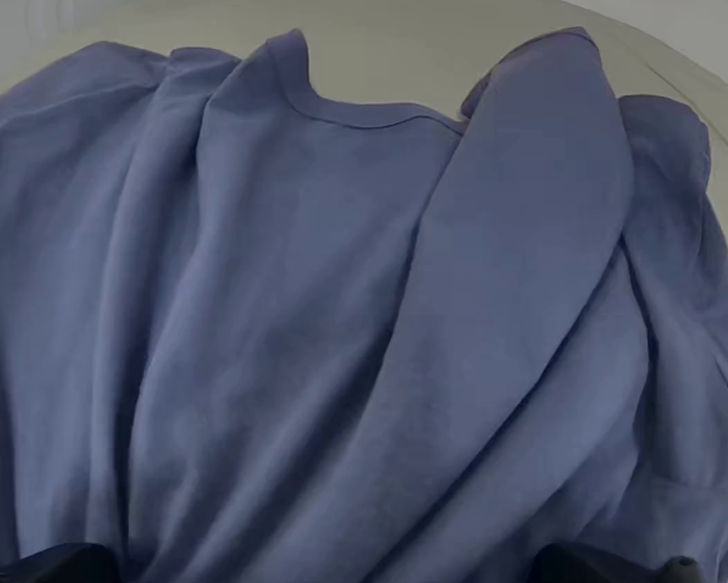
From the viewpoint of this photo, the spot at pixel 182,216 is 12.1 centimetres away.
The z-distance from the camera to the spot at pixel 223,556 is 7.0 centimetres.
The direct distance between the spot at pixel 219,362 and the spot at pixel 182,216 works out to 5.4 centimetres.
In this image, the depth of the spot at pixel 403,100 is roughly 17.1 centimetres.
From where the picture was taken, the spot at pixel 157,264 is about 11.1 centimetres away.
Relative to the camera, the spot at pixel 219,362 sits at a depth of 9.9 centimetres.
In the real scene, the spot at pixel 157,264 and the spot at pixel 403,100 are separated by 12.9 centimetres, point to point.
